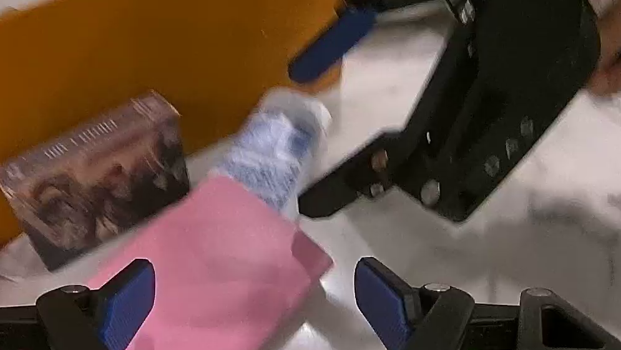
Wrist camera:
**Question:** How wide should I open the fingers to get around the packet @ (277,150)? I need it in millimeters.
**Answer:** 42

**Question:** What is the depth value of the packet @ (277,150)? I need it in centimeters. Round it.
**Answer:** 24

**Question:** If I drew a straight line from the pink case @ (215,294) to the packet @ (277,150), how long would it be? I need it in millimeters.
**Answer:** 85

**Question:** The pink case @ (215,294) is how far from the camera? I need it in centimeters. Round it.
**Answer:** 19

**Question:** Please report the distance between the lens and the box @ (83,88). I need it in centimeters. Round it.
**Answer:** 21

